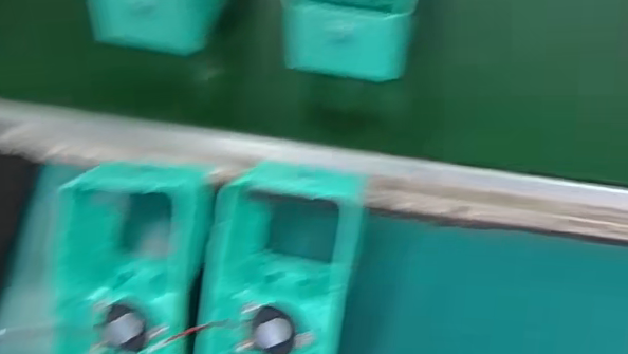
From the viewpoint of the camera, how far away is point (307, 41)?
0.447m

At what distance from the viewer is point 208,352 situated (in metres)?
0.388

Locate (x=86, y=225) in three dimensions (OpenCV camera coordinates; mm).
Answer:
(-146, 33, 418)

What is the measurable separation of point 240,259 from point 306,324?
0.060m

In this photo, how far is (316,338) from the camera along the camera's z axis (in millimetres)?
379

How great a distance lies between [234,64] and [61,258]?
0.193 m

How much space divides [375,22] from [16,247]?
1.041ft

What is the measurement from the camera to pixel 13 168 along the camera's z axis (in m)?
0.478

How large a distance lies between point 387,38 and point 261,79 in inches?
4.56

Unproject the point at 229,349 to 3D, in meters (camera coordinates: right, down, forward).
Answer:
(-0.053, 0.111, 0.393)

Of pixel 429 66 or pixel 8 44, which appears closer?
pixel 429 66

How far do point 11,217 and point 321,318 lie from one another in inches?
10.11

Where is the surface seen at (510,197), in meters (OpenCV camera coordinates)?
(0.144, 0.014, 0.430)

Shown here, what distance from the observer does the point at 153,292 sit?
1.349 feet

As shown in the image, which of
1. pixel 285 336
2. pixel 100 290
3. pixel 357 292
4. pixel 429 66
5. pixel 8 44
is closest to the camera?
pixel 285 336

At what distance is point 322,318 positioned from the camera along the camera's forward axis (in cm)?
38.0

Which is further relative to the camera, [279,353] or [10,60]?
[10,60]

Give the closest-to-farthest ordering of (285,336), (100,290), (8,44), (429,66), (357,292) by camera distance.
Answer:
(285,336) < (100,290) < (429,66) < (357,292) < (8,44)

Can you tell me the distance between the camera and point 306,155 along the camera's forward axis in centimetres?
42.4

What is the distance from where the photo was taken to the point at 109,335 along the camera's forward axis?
16.05 inches

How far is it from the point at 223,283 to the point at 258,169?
0.076 metres

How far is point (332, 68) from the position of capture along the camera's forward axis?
17.64 inches

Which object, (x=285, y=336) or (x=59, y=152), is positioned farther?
(x=59, y=152)
